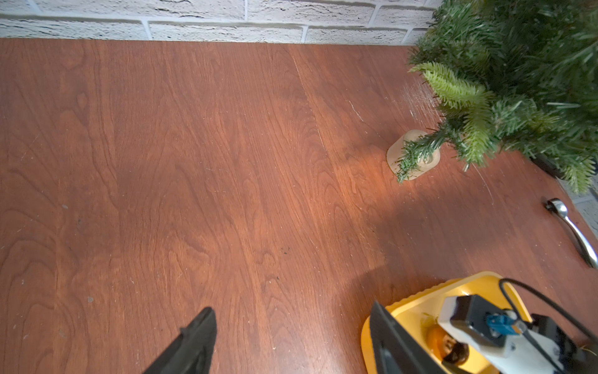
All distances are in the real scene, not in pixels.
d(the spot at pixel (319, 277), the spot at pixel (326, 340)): 8 cm
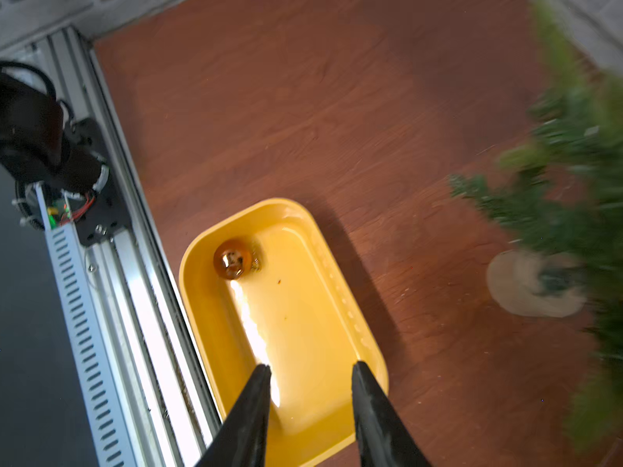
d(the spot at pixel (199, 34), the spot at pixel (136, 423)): 54 cm
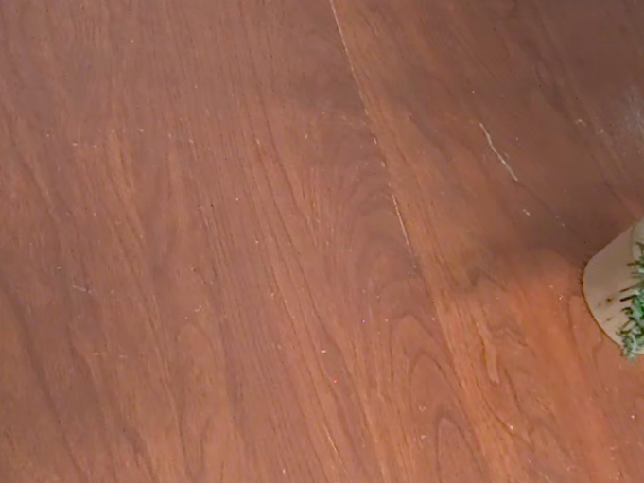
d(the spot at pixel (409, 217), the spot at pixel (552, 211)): 12 cm
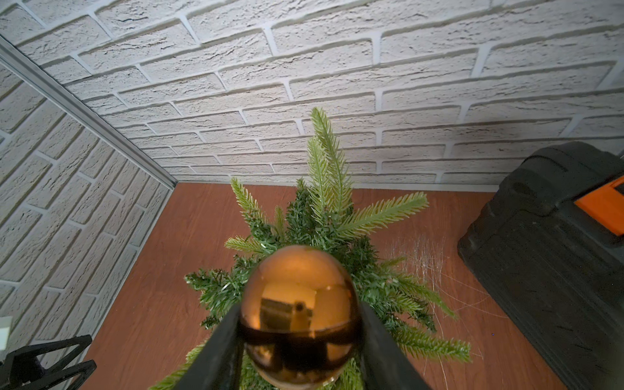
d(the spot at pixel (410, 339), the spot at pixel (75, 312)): 86 cm
